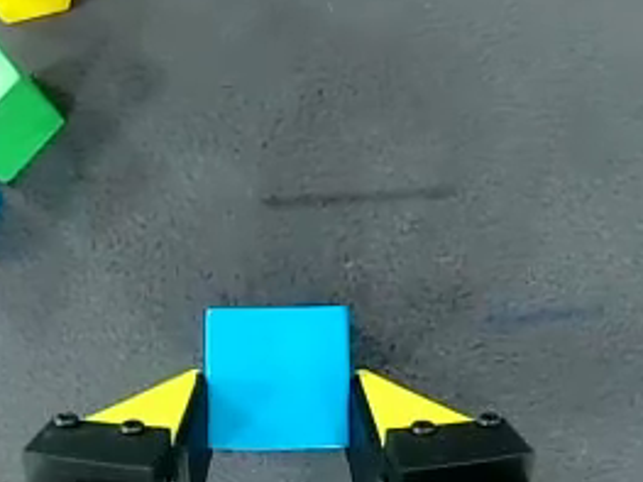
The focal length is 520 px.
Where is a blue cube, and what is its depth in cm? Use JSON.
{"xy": [277, 360], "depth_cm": 9.8}
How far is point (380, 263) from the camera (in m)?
0.135
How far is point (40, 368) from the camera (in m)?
0.131
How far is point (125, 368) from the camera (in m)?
0.130
